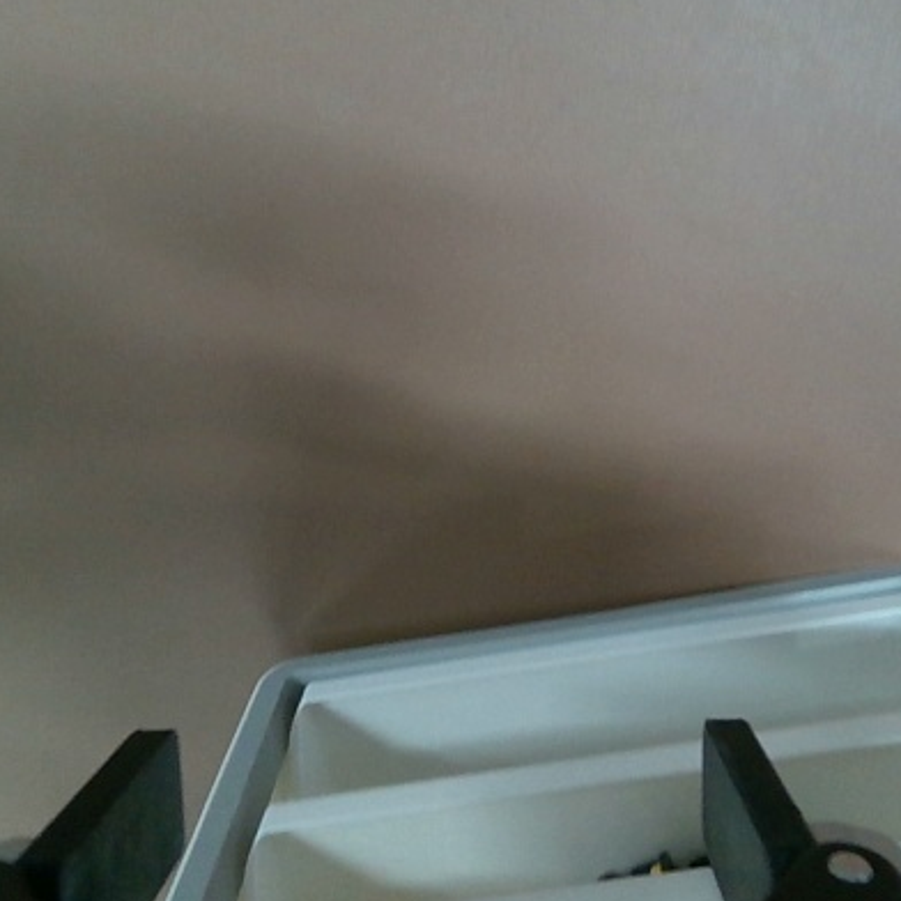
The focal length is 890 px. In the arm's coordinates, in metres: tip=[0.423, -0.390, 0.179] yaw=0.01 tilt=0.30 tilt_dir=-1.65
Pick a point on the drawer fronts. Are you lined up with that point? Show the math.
Drawer fronts: pixel (635, 732)
Where the gripper would land: (487, 387)
Offset right in the picture ≈ 0.057 m
Offset up in the picture ≈ -0.135 m
Picture right, in the arm's axes = (cos(yaw), sin(yaw)) = (cos(0.01), sin(0.01)) = (1.000, 0.010)
Picture up, in the arm's axes = (-sin(yaw), cos(yaw)) = (-0.010, 1.000)
Move = offset right × picture right + offset up × picture up = 0.057 × (1.000, 0.010) + (-0.135) × (-0.010, 1.000) = (0.058, -0.134) m
New position = tip + move = (0.423, -0.390) + (0.058, -0.134) = (0.481, -0.524) m
Length of the move = √(0.058² + (-0.134)²) = 0.146 m
Lined up (within 0.02 m)? 0.146 ≥ 0.02, so no
